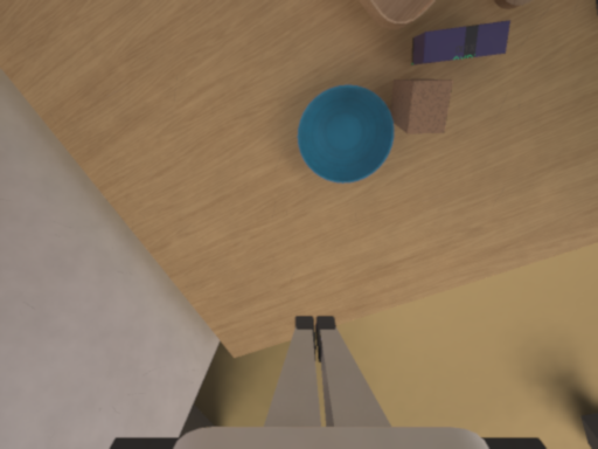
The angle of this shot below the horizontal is 64 deg.
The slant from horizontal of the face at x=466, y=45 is 0 deg.
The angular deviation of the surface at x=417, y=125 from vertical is 90 deg.
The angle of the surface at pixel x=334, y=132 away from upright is 90 deg.
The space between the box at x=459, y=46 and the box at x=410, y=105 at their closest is 17 millimetres.
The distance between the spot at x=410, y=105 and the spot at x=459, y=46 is 98 millimetres.
